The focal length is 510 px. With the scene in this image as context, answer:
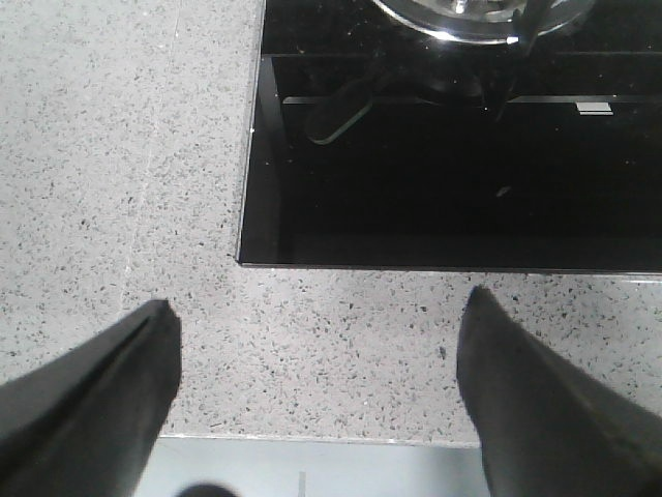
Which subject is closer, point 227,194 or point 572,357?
point 572,357

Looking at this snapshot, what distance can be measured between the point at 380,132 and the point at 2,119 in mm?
239

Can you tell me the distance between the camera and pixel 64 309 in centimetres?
27.5

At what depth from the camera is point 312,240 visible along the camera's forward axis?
0.282 meters

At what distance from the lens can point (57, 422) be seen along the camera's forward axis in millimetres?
68

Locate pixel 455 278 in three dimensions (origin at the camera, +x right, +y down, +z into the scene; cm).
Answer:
(6.6, 2.7, 27.3)

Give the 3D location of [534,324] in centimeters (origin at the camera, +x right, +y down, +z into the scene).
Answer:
(10.4, 5.0, 26.3)

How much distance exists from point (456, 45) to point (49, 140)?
0.264 m

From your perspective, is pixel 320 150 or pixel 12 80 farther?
pixel 12 80

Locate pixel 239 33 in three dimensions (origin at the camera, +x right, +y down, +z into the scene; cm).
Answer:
(-6.3, -13.2, 34.8)

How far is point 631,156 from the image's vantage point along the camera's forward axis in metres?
0.295

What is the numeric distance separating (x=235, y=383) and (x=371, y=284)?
8.6cm

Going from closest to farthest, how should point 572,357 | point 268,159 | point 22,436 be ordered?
point 22,436 < point 572,357 < point 268,159

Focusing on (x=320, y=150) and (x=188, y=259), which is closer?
(x=188, y=259)

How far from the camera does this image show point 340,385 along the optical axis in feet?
0.830

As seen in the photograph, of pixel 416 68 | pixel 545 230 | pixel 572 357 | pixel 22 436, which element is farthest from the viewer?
pixel 416 68

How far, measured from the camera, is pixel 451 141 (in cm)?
30.4

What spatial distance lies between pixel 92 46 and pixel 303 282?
223mm

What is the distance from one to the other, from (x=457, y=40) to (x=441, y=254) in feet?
0.480

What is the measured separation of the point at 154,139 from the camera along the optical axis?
0.316 metres

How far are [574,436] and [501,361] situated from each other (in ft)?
0.084

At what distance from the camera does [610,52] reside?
1.070ft

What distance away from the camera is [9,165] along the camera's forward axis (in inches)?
12.29
